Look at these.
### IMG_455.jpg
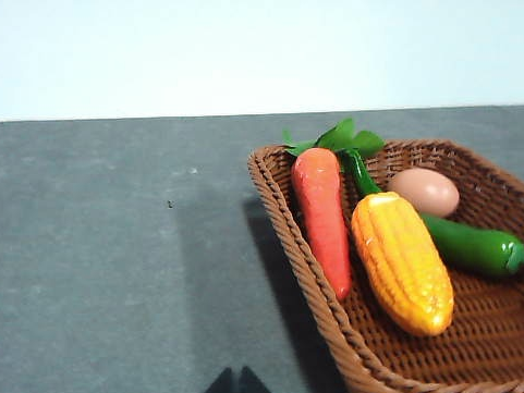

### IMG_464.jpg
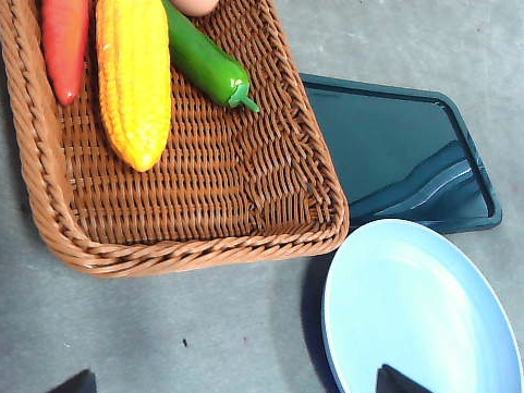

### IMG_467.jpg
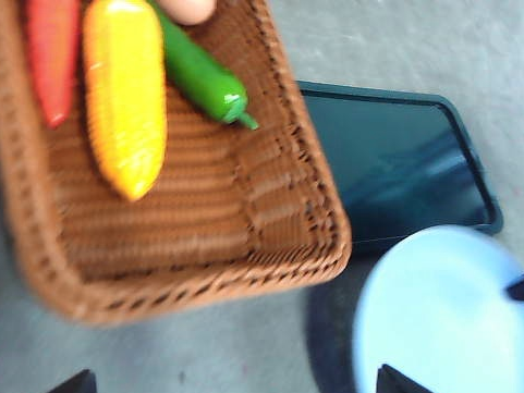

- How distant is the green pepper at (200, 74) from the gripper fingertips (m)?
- About 0.273 m
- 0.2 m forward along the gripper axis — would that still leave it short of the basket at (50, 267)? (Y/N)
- N
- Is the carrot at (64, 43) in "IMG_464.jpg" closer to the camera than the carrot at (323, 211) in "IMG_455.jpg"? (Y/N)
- Y
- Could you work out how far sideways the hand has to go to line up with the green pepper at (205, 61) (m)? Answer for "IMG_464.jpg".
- 0.025 m left
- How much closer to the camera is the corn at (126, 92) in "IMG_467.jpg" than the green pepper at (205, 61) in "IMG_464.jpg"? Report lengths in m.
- 0.068 m
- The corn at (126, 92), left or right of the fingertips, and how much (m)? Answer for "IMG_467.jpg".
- 0.066 m left
